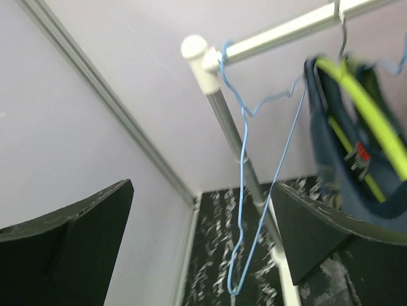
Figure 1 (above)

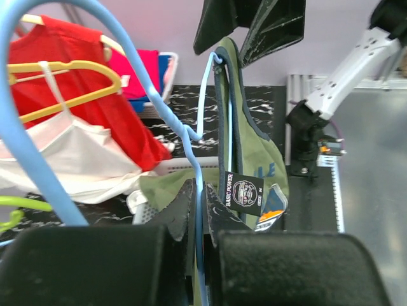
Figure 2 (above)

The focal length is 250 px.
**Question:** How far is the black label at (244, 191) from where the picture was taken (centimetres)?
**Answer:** 24 cm

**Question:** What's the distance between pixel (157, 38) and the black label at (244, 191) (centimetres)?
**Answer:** 79 cm

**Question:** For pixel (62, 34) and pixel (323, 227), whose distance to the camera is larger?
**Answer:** Pixel (323, 227)

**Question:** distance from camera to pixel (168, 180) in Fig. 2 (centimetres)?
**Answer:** 54 cm

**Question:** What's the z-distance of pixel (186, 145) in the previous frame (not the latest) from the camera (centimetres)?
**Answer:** 74 cm

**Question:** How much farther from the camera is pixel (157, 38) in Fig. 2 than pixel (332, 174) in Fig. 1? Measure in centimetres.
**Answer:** 41 cm

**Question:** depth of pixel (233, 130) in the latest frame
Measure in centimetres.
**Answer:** 27 cm

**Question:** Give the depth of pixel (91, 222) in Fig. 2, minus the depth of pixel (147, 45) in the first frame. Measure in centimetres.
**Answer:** 13 cm

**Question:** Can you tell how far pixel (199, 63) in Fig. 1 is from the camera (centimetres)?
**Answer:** 28 cm

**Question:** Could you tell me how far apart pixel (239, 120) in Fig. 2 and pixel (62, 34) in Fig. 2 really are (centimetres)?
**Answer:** 28 cm

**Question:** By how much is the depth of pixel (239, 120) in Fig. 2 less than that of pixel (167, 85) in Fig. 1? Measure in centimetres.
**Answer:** 31 cm

